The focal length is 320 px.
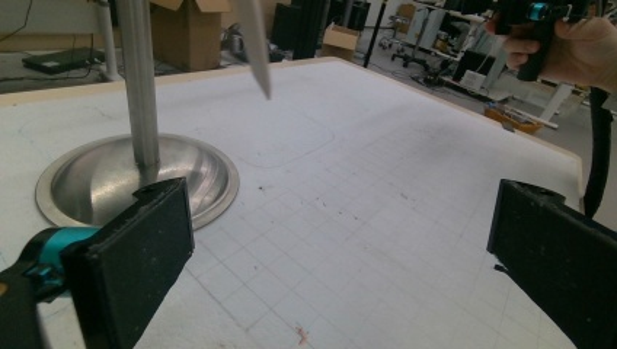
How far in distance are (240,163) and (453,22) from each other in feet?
12.802

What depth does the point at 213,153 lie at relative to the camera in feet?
1.034

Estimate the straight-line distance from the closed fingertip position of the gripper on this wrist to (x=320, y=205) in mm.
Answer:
177

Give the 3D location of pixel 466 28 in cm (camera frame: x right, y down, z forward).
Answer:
(170.7, -158.7, 339.6)

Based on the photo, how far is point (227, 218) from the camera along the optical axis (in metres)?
0.250

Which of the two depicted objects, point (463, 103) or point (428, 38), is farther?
point (428, 38)

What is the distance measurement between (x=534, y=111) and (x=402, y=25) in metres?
1.838

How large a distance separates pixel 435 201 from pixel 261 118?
0.780ft

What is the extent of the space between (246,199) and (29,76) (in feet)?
6.667

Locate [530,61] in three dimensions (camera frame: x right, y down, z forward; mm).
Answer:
(277, -142, 392)

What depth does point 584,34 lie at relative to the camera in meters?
0.348

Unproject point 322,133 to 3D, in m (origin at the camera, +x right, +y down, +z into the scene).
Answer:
(0.018, -0.055, 0.420)

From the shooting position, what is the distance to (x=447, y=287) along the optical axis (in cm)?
23.8

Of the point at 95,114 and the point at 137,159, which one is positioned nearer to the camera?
the point at 137,159

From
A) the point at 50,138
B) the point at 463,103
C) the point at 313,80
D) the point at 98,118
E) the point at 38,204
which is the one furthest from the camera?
the point at 463,103

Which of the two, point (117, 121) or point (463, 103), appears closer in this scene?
point (117, 121)

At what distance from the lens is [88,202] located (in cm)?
22.5

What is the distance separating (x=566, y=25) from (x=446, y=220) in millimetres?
263

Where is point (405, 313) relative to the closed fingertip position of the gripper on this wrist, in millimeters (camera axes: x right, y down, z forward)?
(55, 86, 97)

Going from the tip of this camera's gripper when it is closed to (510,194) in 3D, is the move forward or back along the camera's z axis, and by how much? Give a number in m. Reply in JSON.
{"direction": "back", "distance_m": 0.039}

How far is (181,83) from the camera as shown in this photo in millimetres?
462

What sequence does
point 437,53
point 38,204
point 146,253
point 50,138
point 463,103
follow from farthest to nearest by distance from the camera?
point 437,53, point 463,103, point 50,138, point 38,204, point 146,253

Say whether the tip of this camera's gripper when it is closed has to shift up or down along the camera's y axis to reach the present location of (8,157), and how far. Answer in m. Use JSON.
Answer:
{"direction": "up", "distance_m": 0.021}

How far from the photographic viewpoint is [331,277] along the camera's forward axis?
223 millimetres

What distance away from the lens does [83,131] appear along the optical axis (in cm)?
30.8

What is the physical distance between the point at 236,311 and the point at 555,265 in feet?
0.549

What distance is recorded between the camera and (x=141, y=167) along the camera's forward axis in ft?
0.836
